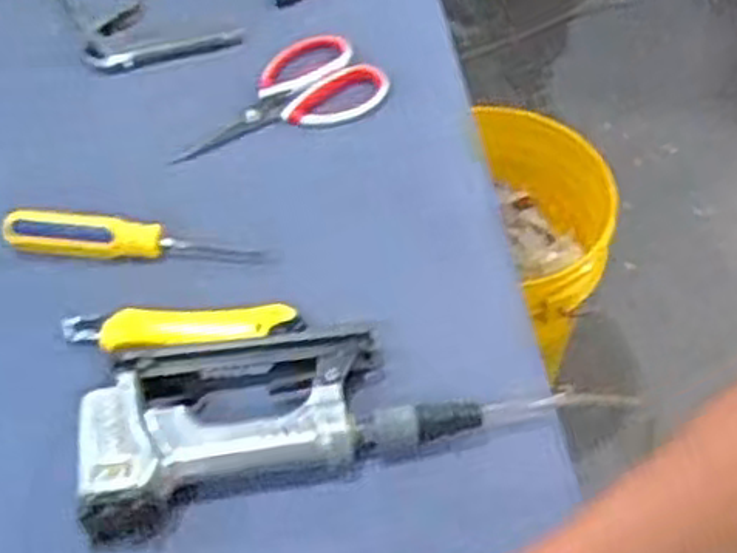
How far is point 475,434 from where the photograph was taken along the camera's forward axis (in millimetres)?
648

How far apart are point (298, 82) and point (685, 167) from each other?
117.3 cm

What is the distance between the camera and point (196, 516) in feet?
2.041

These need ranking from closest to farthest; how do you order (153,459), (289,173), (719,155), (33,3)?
(153,459), (289,173), (33,3), (719,155)

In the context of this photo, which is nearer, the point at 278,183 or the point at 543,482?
the point at 543,482

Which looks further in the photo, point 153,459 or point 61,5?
point 61,5

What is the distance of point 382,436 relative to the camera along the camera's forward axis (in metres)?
0.639

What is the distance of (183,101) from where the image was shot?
0.908m

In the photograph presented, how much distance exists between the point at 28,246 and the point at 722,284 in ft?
4.562

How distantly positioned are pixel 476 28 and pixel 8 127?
1.450 metres

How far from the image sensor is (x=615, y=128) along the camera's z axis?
73.88 inches

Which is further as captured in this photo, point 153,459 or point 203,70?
point 203,70

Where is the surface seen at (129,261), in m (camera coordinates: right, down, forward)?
(-0.179, -0.009, 0.758)

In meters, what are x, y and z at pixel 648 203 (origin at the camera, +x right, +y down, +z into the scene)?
(0.504, -0.129, 1.818)

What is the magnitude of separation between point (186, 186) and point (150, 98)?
0.127 m

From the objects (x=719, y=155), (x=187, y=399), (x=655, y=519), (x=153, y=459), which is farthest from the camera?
(x=719, y=155)

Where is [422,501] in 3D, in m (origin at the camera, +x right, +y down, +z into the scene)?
(0.035, 0.146, 0.638)

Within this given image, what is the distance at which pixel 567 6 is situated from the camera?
2145 millimetres

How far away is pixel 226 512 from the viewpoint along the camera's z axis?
0.625m

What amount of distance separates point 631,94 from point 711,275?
381 millimetres

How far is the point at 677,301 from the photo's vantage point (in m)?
1.814

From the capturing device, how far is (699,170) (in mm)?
1845

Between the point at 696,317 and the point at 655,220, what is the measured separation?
7.62 inches
